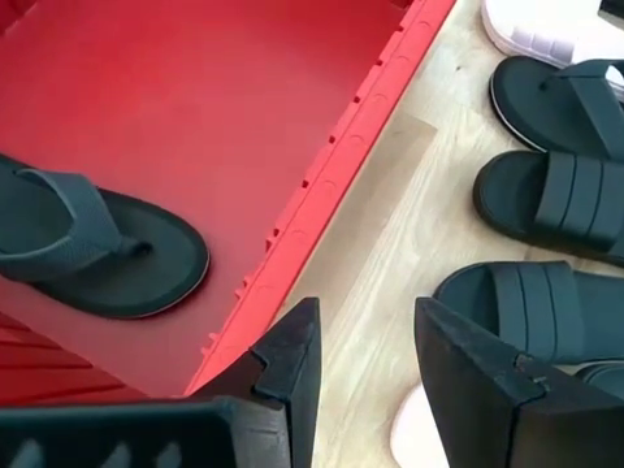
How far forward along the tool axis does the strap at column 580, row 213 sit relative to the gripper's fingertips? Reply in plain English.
Counting only the direction the gripper points, the strap at column 580, row 213 is ahead of the jaw tips by 27.5 cm.
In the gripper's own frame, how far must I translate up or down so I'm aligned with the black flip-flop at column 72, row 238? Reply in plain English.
The up/down offset of the black flip-flop at column 72, row 238 from the tool axis, in the end effector's frame, is 5.5 cm down.
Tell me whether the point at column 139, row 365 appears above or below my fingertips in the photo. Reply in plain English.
In the photo, the point at column 139, row 365 is below the fingertips.
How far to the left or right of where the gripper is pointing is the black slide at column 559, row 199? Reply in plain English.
To line the gripper up with the black slide at column 559, row 199, it needs to move 20.4 cm to the right.
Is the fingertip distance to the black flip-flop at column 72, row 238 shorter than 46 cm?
Yes
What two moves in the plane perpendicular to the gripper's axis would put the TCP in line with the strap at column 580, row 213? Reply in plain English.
The alignment correction needed for the strap at column 580, row 213 in the gripper's own frame is 21.9 cm to the right and 5.5 cm down.
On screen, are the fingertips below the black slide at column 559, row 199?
Yes.
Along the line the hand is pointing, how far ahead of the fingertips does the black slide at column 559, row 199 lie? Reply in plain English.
The along-axis distance from the fingertips to the black slide at column 559, row 199 works out to 28.7 cm.
